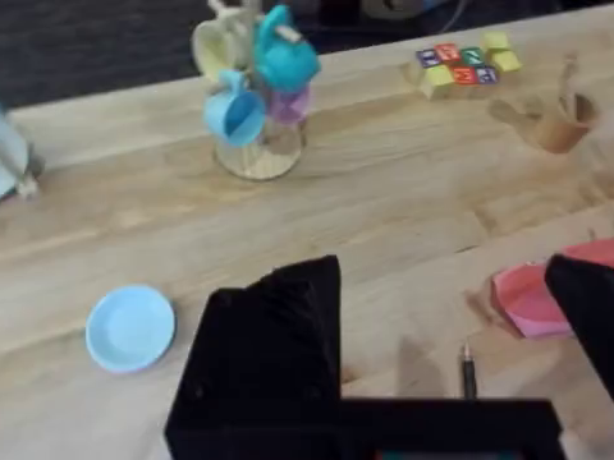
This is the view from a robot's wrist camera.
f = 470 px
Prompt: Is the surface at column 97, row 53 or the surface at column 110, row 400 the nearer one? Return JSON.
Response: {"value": "surface at column 110, row 400"}

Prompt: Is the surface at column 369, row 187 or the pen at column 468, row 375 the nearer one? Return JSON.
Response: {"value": "pen at column 468, row 375"}

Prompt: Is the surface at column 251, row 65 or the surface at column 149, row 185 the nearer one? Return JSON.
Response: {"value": "surface at column 251, row 65"}

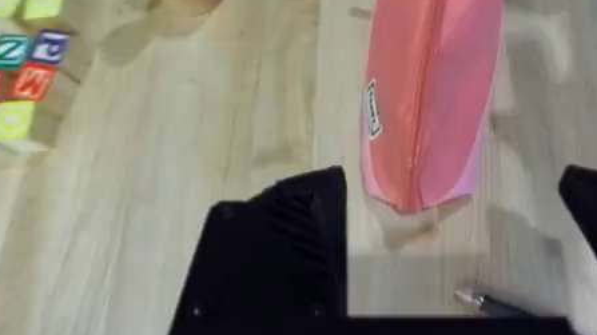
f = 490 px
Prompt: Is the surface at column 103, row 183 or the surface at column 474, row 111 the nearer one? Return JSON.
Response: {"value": "surface at column 474, row 111"}

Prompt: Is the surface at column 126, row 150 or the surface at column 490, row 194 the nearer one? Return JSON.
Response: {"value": "surface at column 490, row 194"}

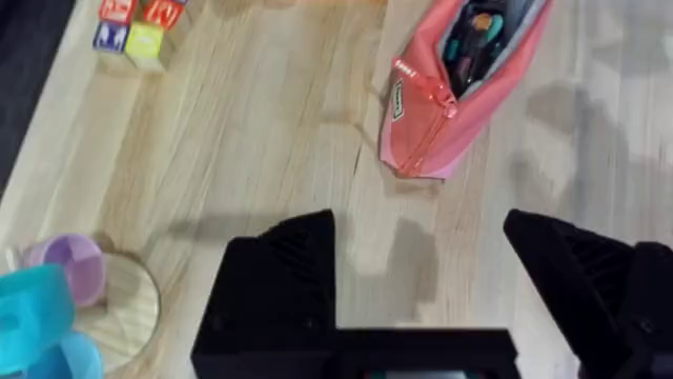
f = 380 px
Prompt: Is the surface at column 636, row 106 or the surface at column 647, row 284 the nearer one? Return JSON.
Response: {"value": "surface at column 647, row 284"}

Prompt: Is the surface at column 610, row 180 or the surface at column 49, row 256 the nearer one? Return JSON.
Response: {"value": "surface at column 49, row 256"}

